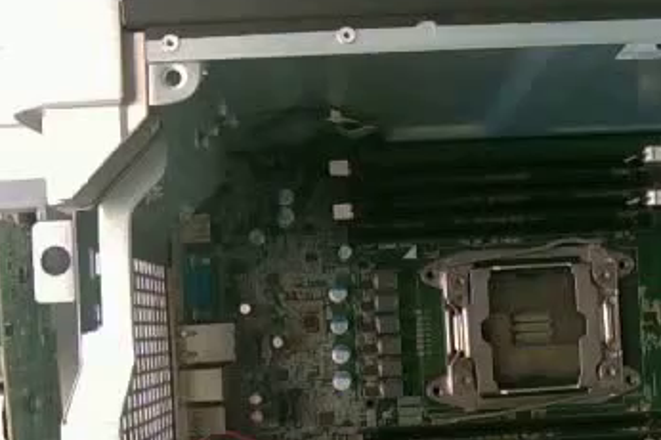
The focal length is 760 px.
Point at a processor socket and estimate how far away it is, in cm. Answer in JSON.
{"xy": [532, 314], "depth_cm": 36.1}
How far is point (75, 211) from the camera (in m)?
0.225
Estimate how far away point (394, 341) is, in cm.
35.7
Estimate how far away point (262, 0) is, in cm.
21.4
